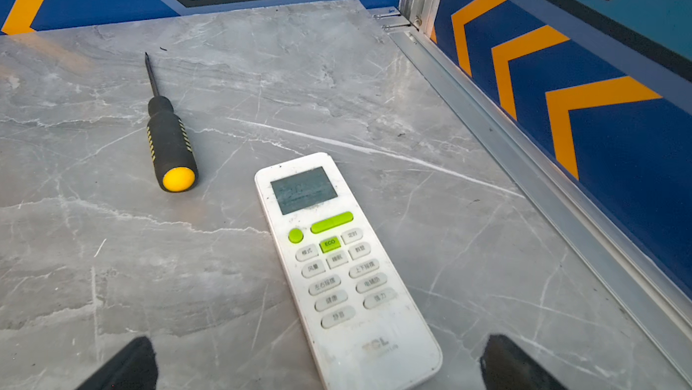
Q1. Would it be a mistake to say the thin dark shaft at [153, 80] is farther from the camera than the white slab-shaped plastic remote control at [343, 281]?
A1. no

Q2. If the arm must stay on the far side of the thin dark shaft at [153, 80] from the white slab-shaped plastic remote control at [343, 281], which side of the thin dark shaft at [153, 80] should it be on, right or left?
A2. left

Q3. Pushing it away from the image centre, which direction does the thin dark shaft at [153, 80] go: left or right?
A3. left

